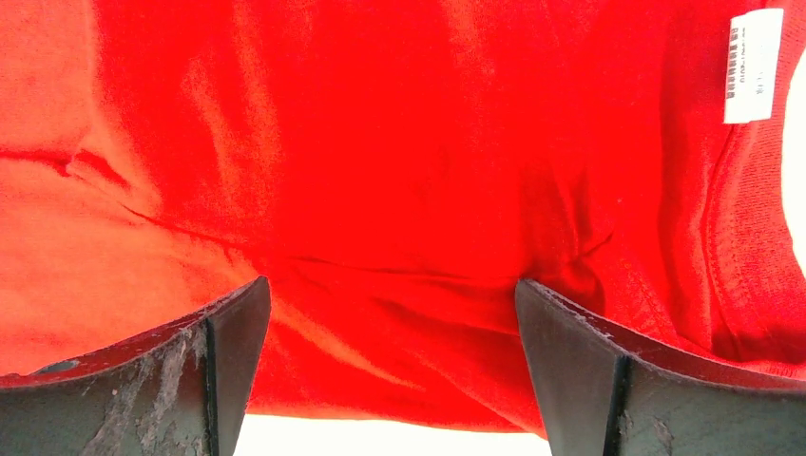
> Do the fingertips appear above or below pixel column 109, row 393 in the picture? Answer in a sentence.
In the picture, the fingertips are above pixel column 109, row 393.
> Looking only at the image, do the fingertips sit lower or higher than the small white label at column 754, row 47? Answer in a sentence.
In the image, the fingertips appear lower than the small white label at column 754, row 47.
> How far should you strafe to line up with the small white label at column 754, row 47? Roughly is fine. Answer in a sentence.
The side offset from the fingertips to the small white label at column 754, row 47 works out to 4 inches to the right.
